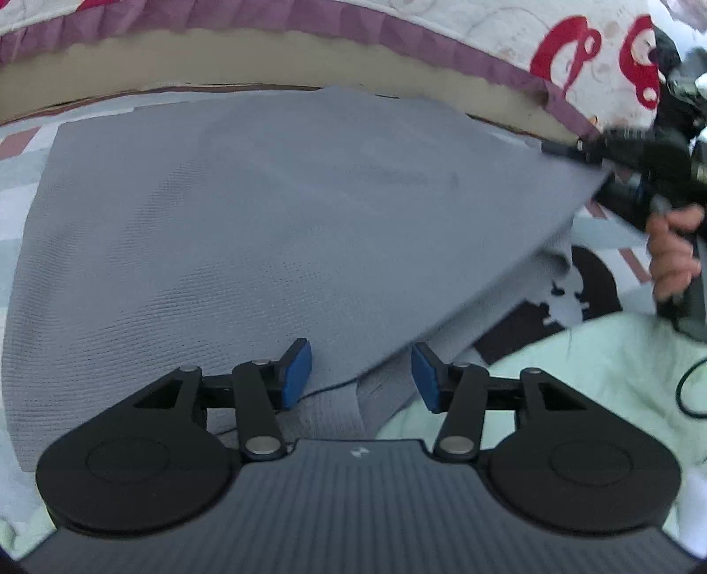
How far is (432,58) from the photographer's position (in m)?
0.376

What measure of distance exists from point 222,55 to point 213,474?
41.9 cm

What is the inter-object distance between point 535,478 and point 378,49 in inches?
17.73

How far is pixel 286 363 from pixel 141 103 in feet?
1.259

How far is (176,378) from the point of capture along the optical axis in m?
0.085

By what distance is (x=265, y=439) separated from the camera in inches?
2.50

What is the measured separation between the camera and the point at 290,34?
1.016 ft

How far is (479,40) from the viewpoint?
0.361 m

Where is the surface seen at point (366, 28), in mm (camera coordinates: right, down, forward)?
(6, -307, 324)

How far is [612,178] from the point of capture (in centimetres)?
21.0

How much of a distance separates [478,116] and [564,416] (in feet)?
1.730

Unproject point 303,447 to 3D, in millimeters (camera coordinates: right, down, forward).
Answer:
(-12, 36, 62)

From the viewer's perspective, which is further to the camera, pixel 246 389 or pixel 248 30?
pixel 248 30

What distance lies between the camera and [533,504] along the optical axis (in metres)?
0.042

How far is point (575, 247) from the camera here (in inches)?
13.56

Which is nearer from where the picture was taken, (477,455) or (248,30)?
(477,455)

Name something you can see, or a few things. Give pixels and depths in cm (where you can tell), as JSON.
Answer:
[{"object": "mint green cloth", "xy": [597, 353]}, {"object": "grey knit garment", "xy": [265, 199]}, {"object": "purple frill", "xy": [442, 49], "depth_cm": 36.6}]

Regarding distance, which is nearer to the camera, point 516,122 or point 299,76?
point 299,76
